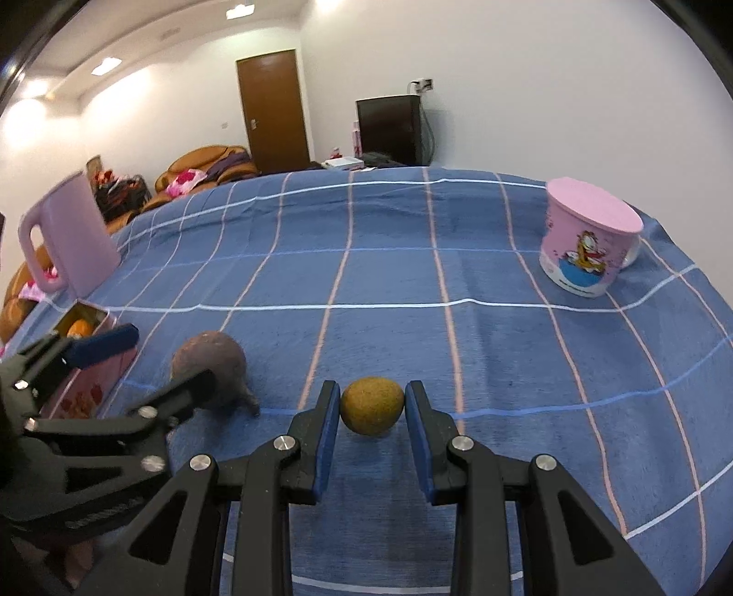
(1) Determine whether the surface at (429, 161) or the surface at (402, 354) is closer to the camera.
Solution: the surface at (402, 354)
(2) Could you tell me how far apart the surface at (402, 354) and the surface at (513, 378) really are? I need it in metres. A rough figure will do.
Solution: roughly 0.07 meters
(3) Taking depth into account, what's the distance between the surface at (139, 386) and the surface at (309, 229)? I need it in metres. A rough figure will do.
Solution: roughly 0.24 meters
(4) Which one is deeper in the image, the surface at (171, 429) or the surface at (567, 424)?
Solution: the surface at (567, 424)
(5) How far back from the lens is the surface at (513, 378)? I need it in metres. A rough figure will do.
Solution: roughly 0.15 meters
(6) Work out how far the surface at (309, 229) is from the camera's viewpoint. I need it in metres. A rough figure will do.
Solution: roughly 0.31 meters
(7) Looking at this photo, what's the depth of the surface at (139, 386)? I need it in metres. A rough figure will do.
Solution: roughly 0.16 meters
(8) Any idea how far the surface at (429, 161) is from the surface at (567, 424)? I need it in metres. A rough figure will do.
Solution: roughly 1.62 meters
